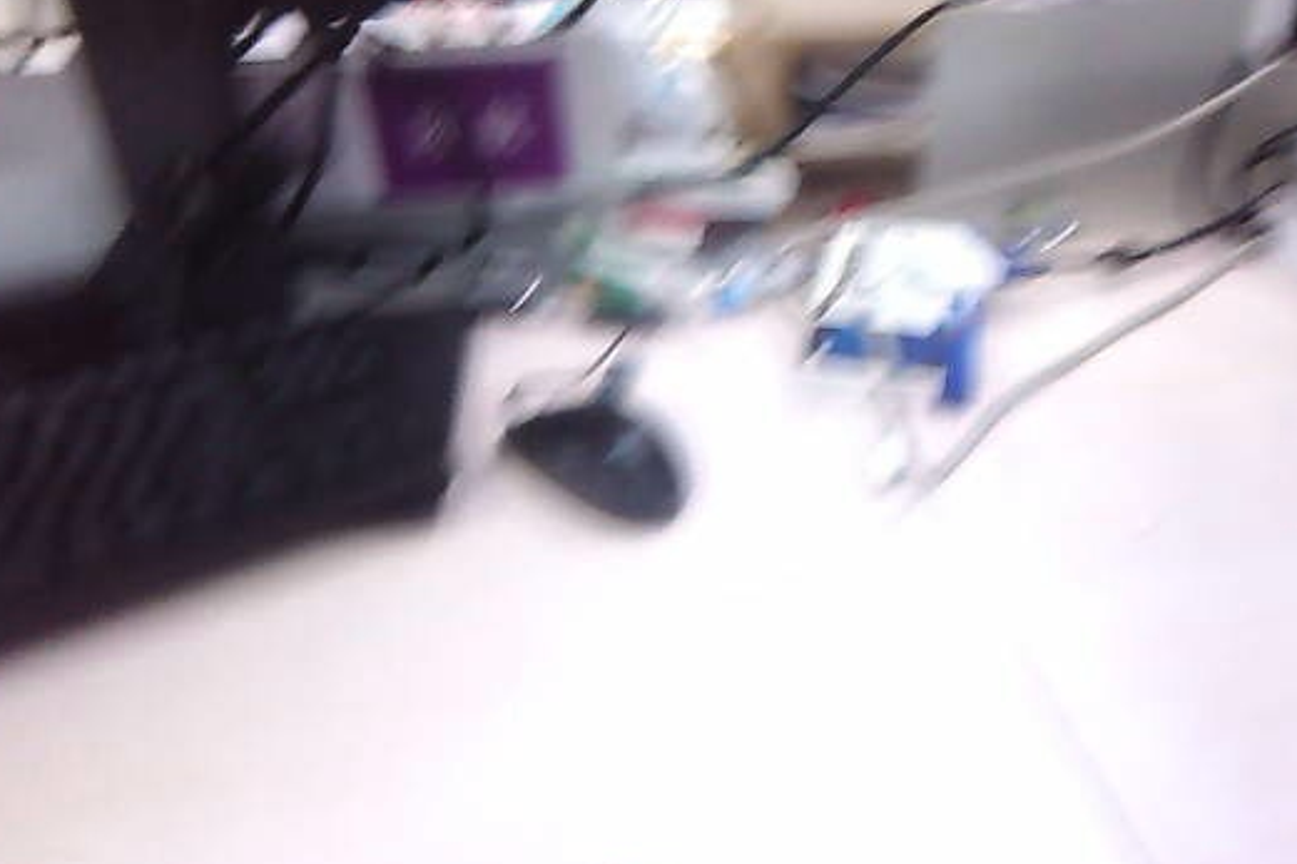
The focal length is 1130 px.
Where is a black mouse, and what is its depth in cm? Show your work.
Pixel: (598, 449)
Edge pixels: (569, 491), (653, 425)
Size in pixels = √((653 − 569)² + (491 − 425)²) = 107 px
Real size ≈ 5.3 cm
Distance from the camera = focal length × real size ÷ size in pixels = 1130 × 5.3 ÷ 107 = 56.0 cm
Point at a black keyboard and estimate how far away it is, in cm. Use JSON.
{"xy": [128, 469], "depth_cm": 50.5}
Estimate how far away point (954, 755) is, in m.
0.43
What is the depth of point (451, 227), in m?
0.68
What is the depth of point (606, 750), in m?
0.43
